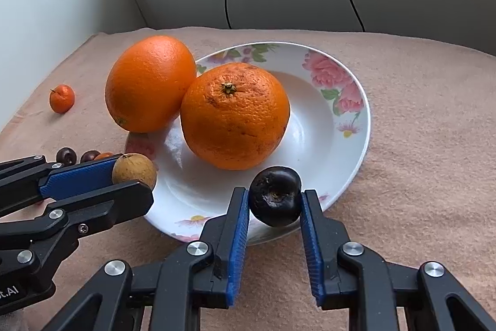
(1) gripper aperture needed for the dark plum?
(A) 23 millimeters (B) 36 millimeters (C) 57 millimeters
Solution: A
